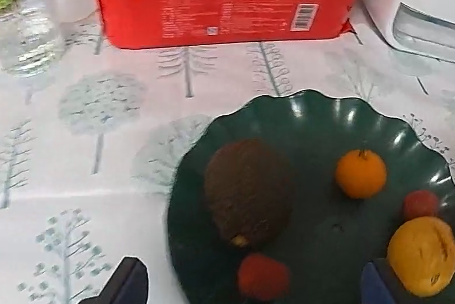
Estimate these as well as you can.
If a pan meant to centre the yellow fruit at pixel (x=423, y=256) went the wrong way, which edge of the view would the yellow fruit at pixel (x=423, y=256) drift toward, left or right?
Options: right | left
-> right
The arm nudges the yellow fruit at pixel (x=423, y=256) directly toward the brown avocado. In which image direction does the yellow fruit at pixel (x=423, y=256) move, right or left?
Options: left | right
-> left
